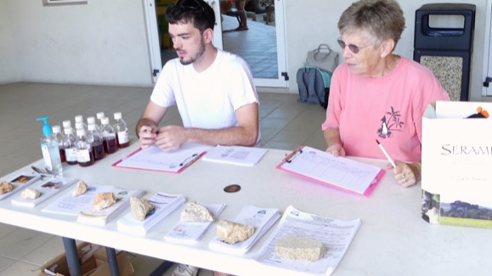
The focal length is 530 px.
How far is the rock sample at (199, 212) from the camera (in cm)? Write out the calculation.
Edge pixels: (180, 215), (214, 215)
Real size ≈ 9.9 cm
Size in the image = 214 - 180 = 34 px
Depth = focal length · real size / size in the image = 530 · 9.9 / 34 = 154.3 cm
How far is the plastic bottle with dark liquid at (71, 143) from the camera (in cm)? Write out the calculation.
Edge pixels: (69, 126), (70, 164)
Real size ≈ 15.1 cm
Size in the image = √((70 - 69)² + (164 - 126)²) = 38 px
Depth = focal length · real size / size in the image = 530 · 15.1 / 38 = 210.6 cm
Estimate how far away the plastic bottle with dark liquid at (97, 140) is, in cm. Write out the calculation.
Edge pixels: (92, 124), (100, 159)
Real size ≈ 14.4 cm
Size in the image = √((100 - 92)² + (159 - 124)²) = 36 px
Depth = focal length · real size / size in the image = 530 · 14.4 / 36 = 212.0 cm
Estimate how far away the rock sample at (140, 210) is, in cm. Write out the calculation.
Edge pixels: (130, 207), (154, 207)
Real size ≈ 7.3 cm
Size in the image = 154 - 130 = 24 px
Depth = focal length · real size / size in the image = 530 · 7.3 / 24 = 161.2 cm
